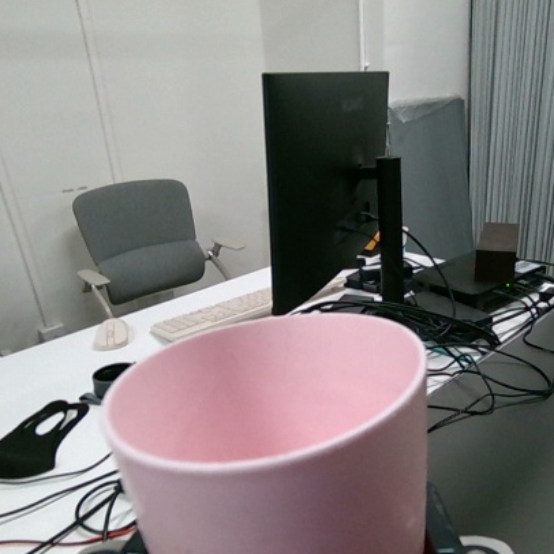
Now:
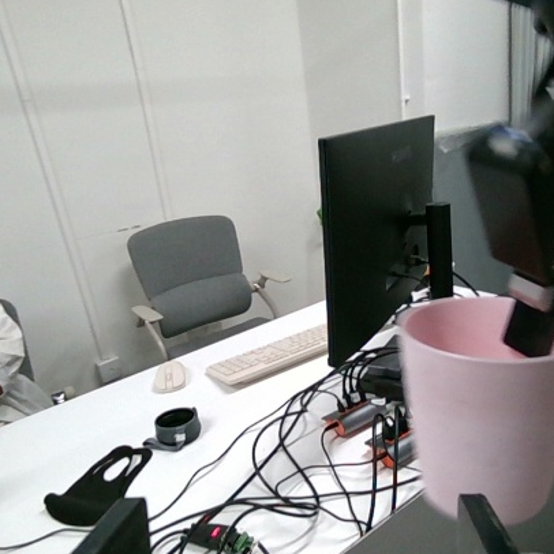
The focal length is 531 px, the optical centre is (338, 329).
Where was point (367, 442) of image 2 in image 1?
hidden
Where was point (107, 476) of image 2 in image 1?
[39, 431]
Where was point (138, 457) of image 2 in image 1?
[74, 412]
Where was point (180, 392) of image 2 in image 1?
[123, 349]
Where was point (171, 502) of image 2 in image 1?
[105, 455]
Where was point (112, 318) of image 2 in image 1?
[57, 284]
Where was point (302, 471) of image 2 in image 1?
hidden
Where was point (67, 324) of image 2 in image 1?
[7, 288]
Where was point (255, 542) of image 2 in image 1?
hidden
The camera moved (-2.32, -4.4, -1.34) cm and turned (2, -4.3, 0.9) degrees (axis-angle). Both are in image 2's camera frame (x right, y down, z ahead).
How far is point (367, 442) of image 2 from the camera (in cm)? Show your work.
Match in image 1: hidden, so can't triangulate
Estimated depth: about 82.5 cm
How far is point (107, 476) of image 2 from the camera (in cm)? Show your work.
Match in image 1: (39, 431)
Lens distortion: small
With the camera's turn undone = (39, 431) rotated by (-2, 4.3, -0.9) degrees = (89, 450)
Shift in y = 450 - 476 = -26 px
Pixels from centre = 450 - 329 = 121 px
Depth = (focal length * move down - pixels from centre * move ahead) / shift = (531 * (-4.4) - 121 * (-1.34)) / (-26) = (-2336.4 - (-162.14)) / (-26) = -2174.26 / (-26) = 83.6 cm
